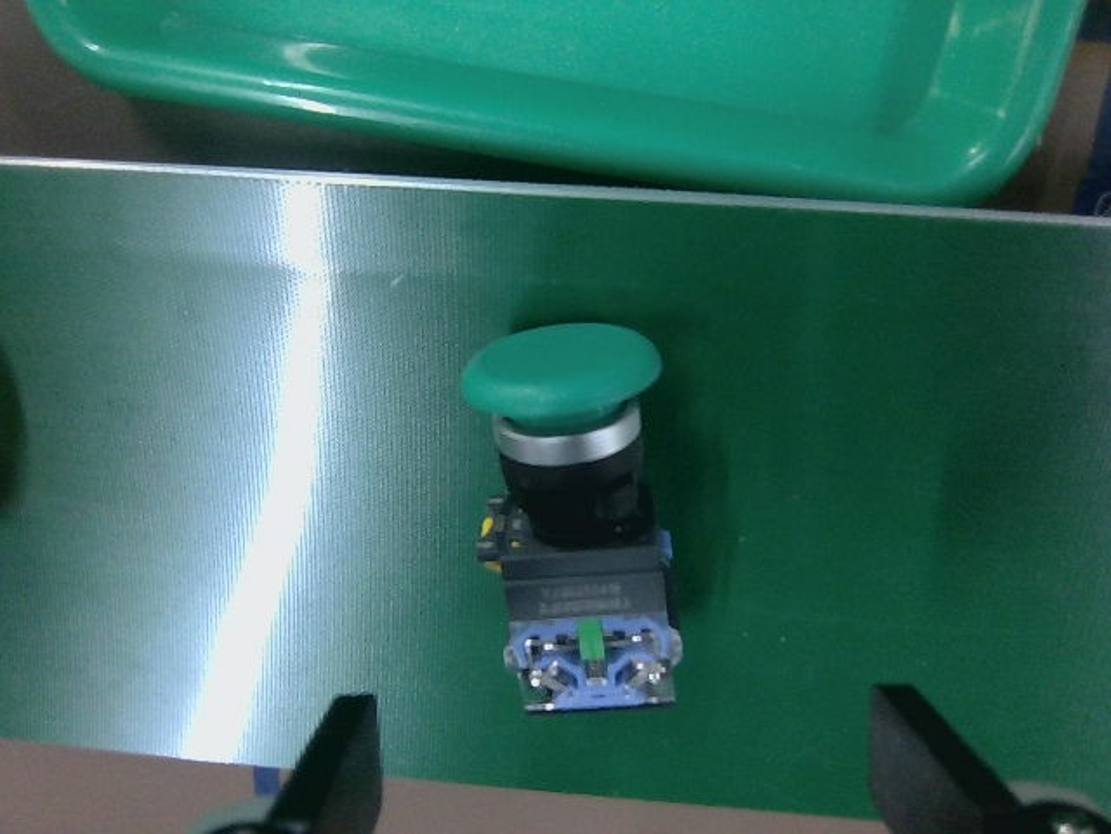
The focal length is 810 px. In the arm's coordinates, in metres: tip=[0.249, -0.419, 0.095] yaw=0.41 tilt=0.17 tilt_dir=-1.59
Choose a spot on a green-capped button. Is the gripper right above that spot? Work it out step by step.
Green-capped button: at (561, 377)
Spot straight below the gripper: (618, 699)
Error right in the picture ~ -0.009 m
Error up in the picture ~ 0.066 m
Picture right, in the arm's axes = (cos(yaw), sin(yaw)) = (cos(0.41), sin(0.41)) = (0.917, 0.399)
Picture up, in the arm's axes = (-sin(yaw), cos(yaw)) = (-0.399, 0.917)
Move = error right * picture right + error up * picture up = -0.009 * (0.917, 0.399) + 0.066 * (-0.399, 0.917) = (-0.035, 0.057) m
New position = tip + move = (0.249, -0.419) + (-0.035, 0.057) = (0.214, -0.362) m
Length of the move = sqrt((-0.035)**2 + 0.057**2) = 0.067 m
Lined up (within 0.02 m)? 0.067 >= 0.02, so no
